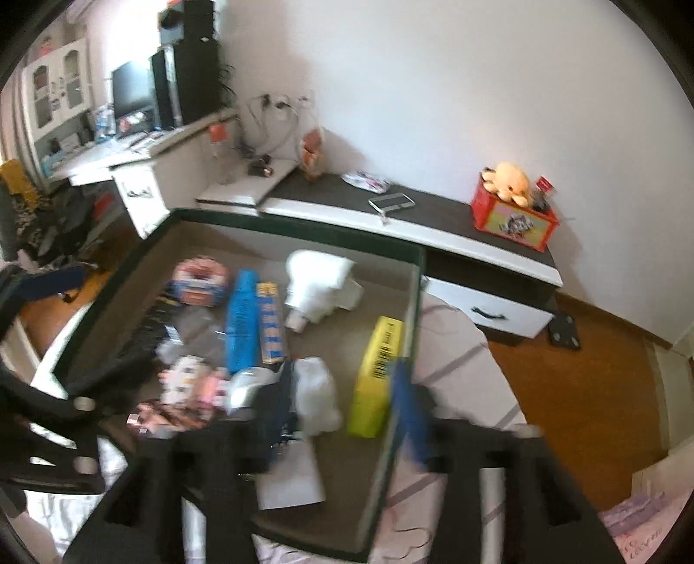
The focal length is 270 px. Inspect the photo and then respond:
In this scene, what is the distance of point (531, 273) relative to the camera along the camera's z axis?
756mm

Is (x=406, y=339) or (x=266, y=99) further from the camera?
(x=266, y=99)

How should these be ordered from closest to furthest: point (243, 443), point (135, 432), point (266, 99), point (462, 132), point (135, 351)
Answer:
point (243, 443), point (135, 432), point (135, 351), point (462, 132), point (266, 99)

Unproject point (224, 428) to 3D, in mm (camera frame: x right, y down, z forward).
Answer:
(-37, 41, 71)

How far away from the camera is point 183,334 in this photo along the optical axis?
0.188 meters

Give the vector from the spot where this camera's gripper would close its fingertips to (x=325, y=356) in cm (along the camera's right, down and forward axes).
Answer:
(-1.4, 1.1, 7.9)

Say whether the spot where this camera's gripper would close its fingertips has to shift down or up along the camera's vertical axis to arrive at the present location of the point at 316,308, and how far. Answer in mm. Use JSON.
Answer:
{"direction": "up", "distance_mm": 27}

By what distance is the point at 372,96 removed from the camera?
79.5cm

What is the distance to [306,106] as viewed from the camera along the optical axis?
87.3cm

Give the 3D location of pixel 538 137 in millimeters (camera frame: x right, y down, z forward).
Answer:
(766, -618, 683)

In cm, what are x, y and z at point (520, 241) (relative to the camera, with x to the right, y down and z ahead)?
(68.8, -21.3, 84.6)

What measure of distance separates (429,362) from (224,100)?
4.147 ft

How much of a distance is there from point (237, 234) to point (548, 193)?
1208mm

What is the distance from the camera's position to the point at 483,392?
18.9 centimetres

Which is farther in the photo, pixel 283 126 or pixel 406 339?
pixel 283 126

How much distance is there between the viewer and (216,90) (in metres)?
0.768

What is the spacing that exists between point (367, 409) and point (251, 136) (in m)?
1.252

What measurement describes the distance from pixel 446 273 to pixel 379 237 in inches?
29.12

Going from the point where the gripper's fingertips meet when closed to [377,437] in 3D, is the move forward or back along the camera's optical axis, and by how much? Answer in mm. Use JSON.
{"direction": "forward", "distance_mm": 36}

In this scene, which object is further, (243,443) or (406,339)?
(406,339)

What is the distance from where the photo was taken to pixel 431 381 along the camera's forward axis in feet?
0.643

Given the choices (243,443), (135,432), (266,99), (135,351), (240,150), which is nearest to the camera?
(243,443)

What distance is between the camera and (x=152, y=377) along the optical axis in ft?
0.573

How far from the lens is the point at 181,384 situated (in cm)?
15.6

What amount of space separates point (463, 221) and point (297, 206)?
0.619m

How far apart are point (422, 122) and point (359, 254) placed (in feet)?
2.951

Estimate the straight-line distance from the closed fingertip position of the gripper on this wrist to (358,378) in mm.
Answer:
62
